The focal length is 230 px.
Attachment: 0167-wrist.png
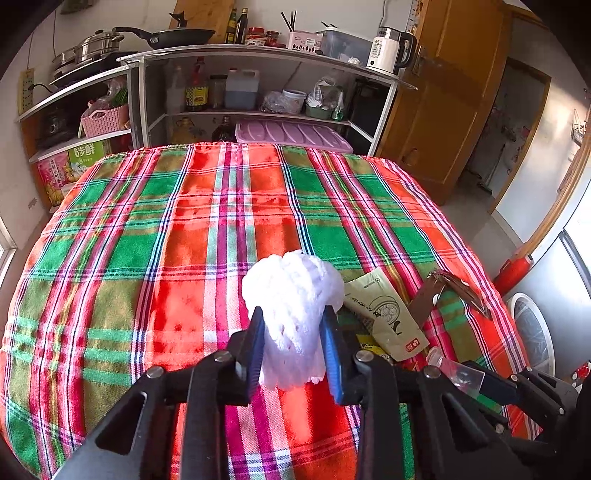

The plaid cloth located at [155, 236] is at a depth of 17.9 centimeters.
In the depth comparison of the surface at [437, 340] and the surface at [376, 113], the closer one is the surface at [437, 340].
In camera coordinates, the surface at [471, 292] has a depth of 18.3 centimeters.
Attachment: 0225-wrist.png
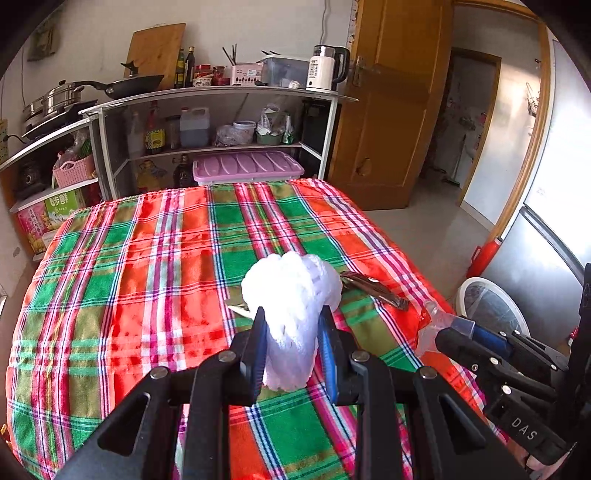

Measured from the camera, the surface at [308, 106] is 113.7 centimeters away.
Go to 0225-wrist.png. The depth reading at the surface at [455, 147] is 253.7 centimeters.
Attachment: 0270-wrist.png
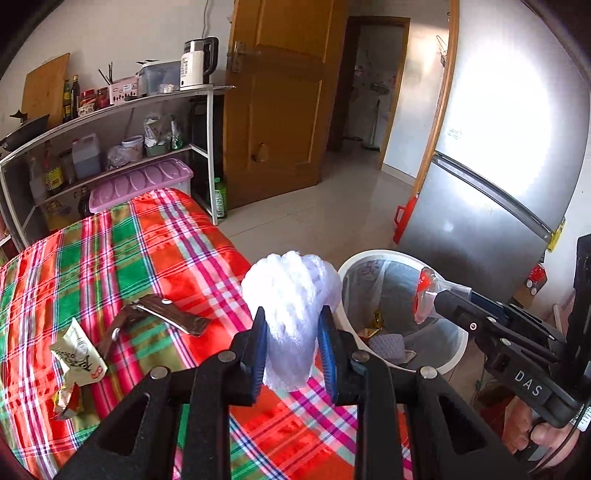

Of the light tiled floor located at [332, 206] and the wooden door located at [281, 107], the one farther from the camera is the light tiled floor.
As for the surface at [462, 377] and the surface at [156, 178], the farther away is the surface at [156, 178].
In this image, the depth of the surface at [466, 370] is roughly 66.2 centimeters.
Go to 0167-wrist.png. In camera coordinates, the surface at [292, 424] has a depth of 10.4 centimeters.
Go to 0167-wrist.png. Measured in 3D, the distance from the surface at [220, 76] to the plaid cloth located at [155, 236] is 104.8 centimeters.
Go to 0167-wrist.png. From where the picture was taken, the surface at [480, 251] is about 123.6 centimeters away.
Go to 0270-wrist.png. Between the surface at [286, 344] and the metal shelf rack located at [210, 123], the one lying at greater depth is the metal shelf rack located at [210, 123].
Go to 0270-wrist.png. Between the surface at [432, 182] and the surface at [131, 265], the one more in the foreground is the surface at [131, 265].
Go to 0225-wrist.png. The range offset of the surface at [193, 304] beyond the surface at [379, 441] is 16.9 centimeters.
